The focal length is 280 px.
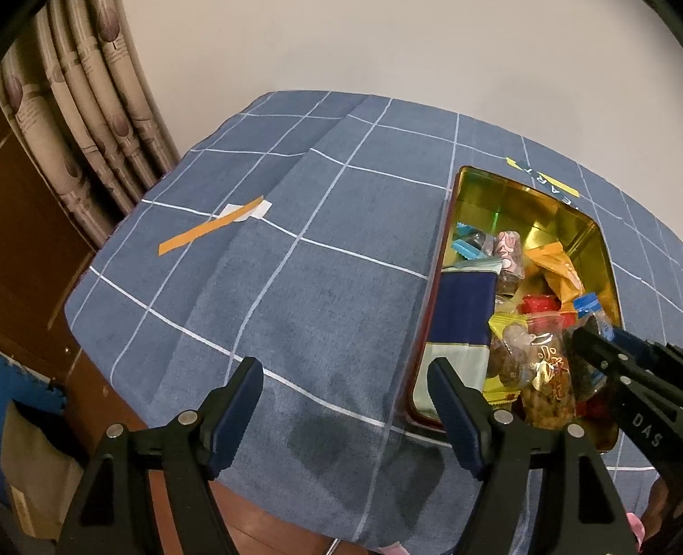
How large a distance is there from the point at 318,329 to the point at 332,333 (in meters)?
0.01

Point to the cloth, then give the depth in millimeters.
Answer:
(212, 229), 273 millimeters

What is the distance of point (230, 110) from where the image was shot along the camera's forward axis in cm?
58.2

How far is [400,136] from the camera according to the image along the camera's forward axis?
355 millimetres

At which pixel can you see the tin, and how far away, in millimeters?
[526, 204], 237 millimeters

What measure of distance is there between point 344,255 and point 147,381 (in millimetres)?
212

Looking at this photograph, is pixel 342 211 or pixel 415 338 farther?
pixel 342 211

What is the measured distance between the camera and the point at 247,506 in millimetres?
135

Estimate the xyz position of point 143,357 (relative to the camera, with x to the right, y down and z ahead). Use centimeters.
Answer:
(-18.1, 7.0, 19.7)

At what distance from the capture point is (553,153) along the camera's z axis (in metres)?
0.35

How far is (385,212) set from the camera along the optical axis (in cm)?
27.0

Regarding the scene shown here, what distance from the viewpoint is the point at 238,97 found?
0.54 m

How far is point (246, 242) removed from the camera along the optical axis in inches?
9.47

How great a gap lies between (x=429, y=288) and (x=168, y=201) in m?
0.34

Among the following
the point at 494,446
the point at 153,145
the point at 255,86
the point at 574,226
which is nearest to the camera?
the point at 494,446

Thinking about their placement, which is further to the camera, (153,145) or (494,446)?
(153,145)

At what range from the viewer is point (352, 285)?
226 mm

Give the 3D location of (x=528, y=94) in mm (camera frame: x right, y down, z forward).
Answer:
(311, -314, 309)

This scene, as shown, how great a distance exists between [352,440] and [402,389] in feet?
0.16
